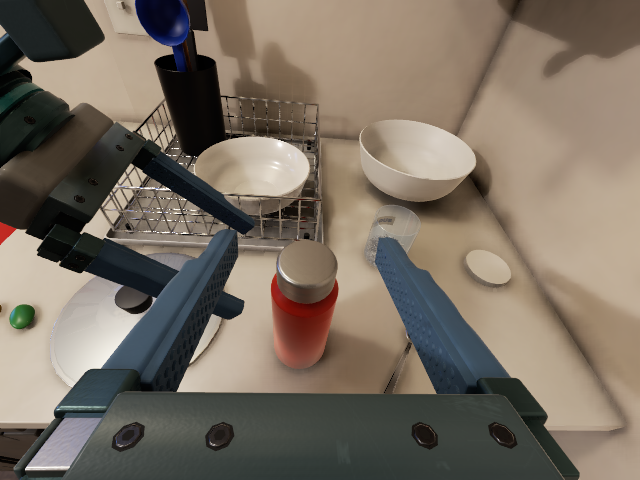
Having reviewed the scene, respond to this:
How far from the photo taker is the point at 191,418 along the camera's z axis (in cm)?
5.2

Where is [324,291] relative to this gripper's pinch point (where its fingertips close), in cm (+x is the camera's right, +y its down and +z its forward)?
(1.1, 4.2, 8.5)

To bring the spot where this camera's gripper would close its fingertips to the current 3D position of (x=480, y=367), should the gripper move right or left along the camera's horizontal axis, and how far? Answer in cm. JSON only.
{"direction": "right", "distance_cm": 5.2}

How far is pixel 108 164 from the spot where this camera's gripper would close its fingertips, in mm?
132

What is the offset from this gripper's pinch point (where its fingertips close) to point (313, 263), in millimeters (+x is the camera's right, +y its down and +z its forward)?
(1, 17, 87)

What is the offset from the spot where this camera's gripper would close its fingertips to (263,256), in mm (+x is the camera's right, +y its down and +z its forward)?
(-89, 24, 318)

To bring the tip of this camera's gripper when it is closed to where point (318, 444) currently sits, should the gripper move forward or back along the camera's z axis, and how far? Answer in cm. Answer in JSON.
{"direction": "back", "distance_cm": 11.8}

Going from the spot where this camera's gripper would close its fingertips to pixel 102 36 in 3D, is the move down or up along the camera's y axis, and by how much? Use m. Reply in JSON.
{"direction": "up", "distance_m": 0.095}

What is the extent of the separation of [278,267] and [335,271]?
50 millimetres

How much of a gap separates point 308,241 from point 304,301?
56 mm

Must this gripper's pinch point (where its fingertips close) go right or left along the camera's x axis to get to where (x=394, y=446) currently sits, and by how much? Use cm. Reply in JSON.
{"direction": "right", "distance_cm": 2.0}

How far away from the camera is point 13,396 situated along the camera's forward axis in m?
0.318

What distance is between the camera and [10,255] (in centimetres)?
44.2

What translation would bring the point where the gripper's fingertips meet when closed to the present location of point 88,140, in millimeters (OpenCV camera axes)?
(-131, -63, 2)

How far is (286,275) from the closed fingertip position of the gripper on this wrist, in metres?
0.083

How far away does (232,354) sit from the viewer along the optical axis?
0.371 m

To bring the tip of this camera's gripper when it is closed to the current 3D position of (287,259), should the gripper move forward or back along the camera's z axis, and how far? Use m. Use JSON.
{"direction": "forward", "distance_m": 0.088}

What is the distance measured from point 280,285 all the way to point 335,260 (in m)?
0.055

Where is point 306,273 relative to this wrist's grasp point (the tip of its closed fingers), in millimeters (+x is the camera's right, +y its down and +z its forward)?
(-5, 25, 79)

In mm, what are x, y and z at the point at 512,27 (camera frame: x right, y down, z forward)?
(402, -443, 597)
